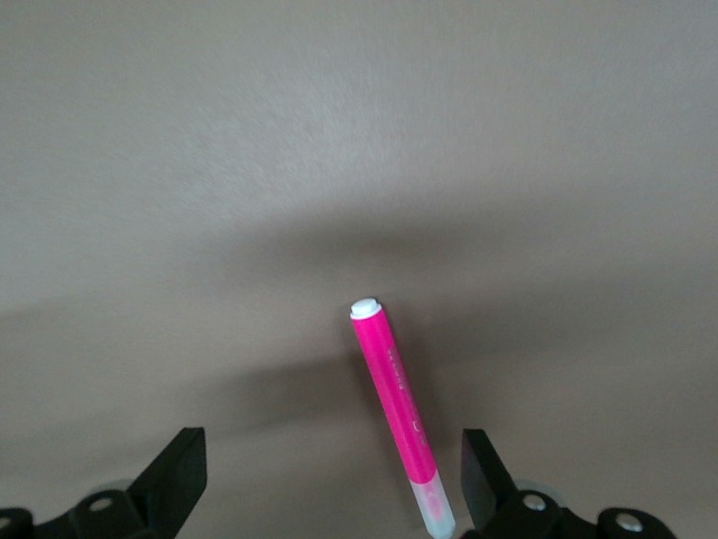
Please report the distance between the lens and the pink marker.
=> 0.216 metres or so.
How far left/right must the TCP travel to sit in line with the pink marker?
=> 0.027 metres right or so.
